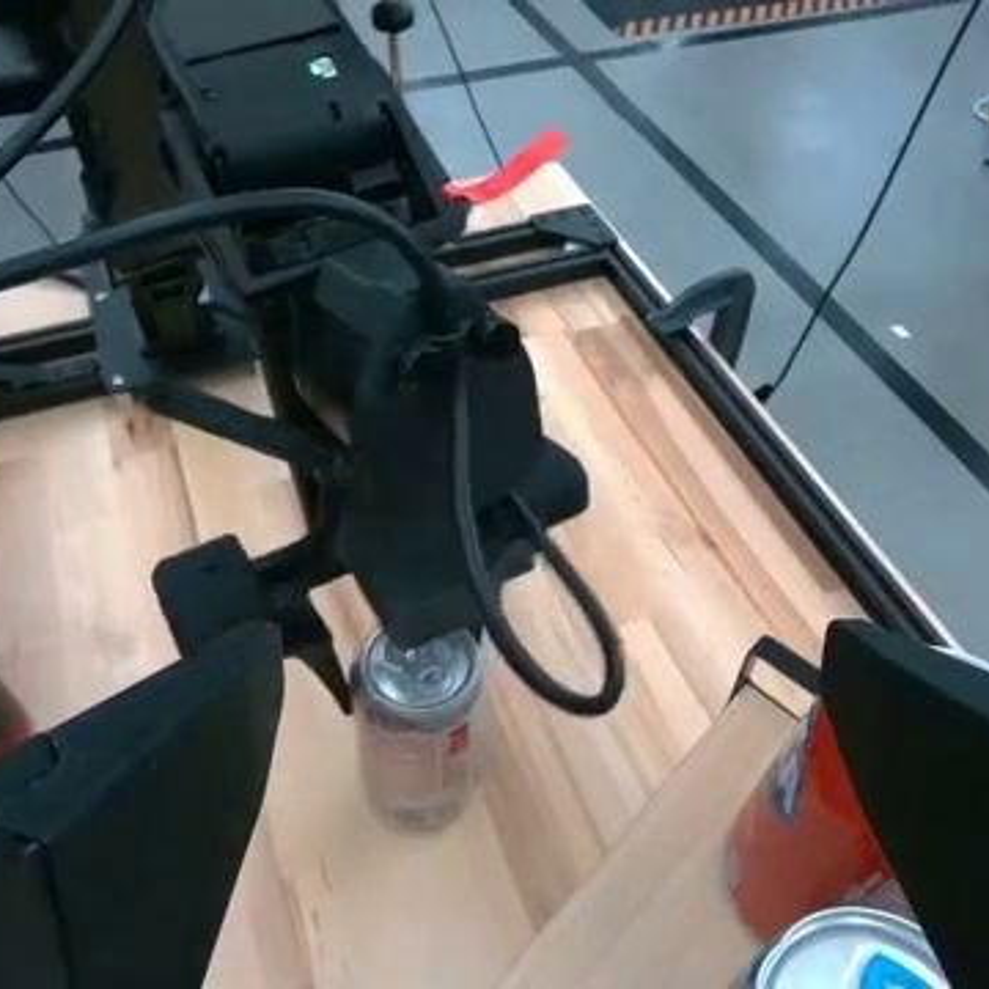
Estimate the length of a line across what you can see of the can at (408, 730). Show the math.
Physical span: about 5.7 cm
Endpoints: (358, 730), (479, 730)
Span in pixels = 479 - 358 = 121 px
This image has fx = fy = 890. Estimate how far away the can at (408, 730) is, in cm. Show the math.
Depth = focal length * physical span / span in pixels = 890 * 5.7 / 121 = 41.9 cm
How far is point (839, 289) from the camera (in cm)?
222.3
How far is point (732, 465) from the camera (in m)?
0.653
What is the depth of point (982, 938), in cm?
7.9
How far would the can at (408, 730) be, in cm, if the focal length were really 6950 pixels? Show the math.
Depth = focal length * physical span / span in pixels = 6950 * 5.7 / 121 = 327.4 cm
